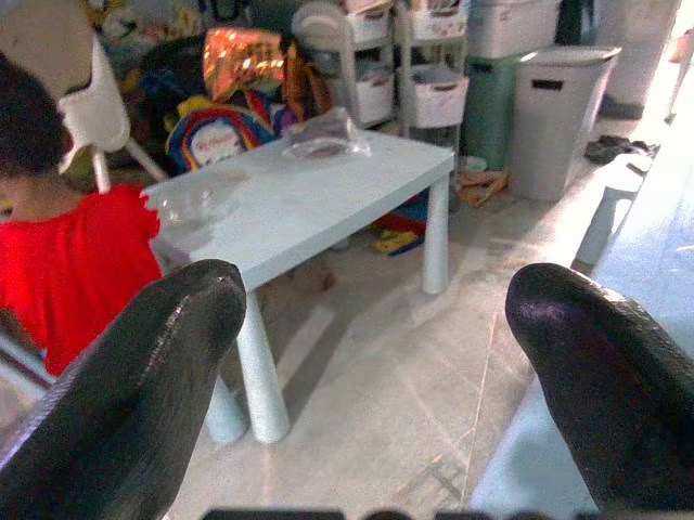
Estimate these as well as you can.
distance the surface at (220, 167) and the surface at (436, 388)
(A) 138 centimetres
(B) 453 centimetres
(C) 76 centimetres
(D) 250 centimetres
(C) 76 centimetres
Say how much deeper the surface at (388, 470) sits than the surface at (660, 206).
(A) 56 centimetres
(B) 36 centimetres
(A) 56 centimetres
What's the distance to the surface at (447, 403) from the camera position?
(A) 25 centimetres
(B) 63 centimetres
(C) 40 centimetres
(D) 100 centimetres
(D) 100 centimetres
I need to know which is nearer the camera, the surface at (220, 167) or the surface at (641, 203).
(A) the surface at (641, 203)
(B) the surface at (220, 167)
(A) the surface at (641, 203)
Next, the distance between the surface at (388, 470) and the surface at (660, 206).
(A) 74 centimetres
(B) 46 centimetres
(A) 74 centimetres
